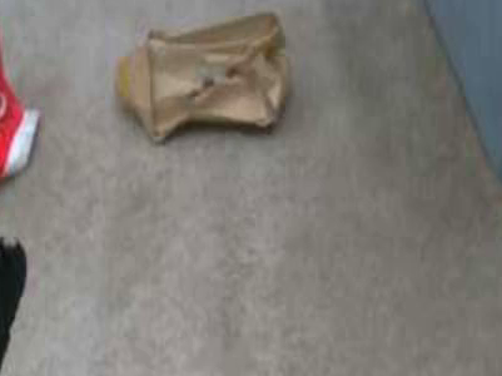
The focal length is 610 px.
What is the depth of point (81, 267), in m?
0.526
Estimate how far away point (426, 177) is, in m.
0.552
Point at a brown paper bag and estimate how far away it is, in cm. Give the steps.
Location: (219, 74)
Edge pixels: (118, 91), (288, 67)
Span in pixels = √((288 - 118)² + (91 - 67)²) = 172 px
Physical span ≈ 17.1 cm
Distance = focal length · physical span / span in pixels = 610 · 17.1 / 172 = 60.6 cm
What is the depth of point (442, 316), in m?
0.467
